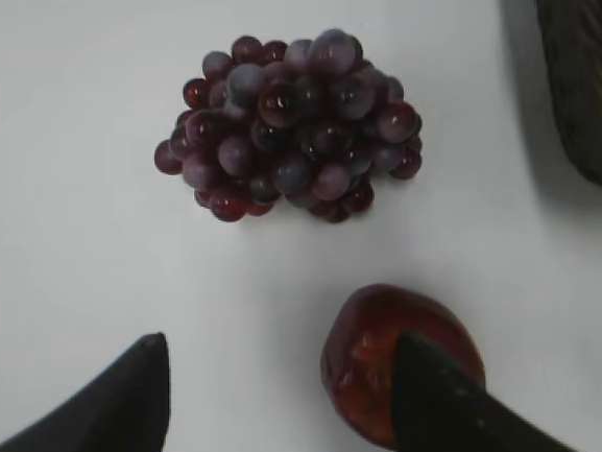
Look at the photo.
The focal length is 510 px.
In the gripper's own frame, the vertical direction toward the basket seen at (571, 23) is up.
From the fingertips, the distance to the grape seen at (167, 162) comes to 16.5 cm.
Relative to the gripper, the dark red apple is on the right.
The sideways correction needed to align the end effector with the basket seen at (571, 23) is 12.8 cm right.
